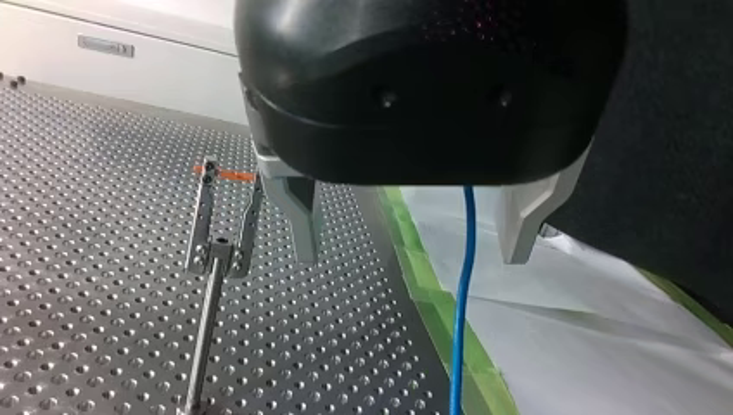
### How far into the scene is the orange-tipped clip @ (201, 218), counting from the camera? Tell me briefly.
Depth: 269 mm.

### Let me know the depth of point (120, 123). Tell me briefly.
Roughly 739 mm from the viewpoint.

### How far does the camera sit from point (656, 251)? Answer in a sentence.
It's roughly 798 mm from the lens.

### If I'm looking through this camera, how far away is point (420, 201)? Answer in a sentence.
That's 792 mm.

